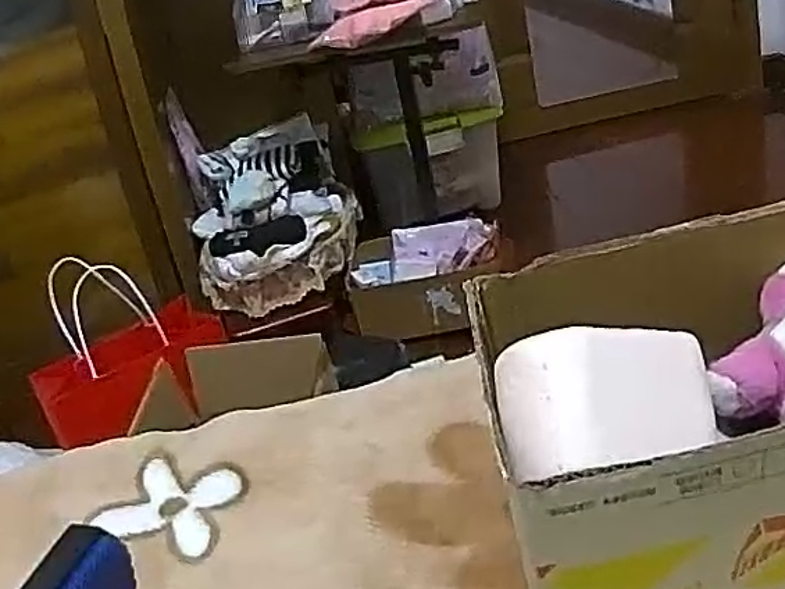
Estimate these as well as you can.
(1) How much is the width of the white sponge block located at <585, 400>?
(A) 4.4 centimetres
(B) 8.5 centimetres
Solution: (A) 4.4 centimetres
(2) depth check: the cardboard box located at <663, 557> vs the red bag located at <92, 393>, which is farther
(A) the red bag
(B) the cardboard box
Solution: (A) the red bag
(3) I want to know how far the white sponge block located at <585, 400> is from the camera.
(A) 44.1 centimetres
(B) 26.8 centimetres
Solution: (B) 26.8 centimetres
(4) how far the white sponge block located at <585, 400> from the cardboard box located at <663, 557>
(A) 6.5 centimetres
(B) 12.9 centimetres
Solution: (A) 6.5 centimetres
